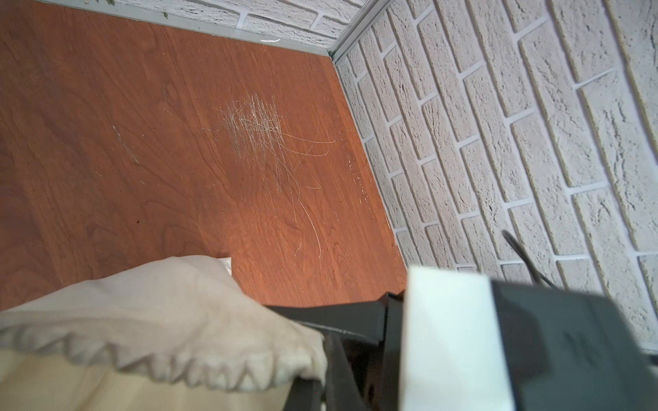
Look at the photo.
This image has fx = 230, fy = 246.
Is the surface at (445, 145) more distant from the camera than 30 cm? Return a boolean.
True
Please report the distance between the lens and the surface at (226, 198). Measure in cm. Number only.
37.5
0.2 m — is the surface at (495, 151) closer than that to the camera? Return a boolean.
False
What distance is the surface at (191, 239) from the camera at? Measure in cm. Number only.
33.3
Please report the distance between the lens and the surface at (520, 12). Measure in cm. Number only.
38.9
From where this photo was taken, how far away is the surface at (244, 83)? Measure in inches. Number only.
17.3
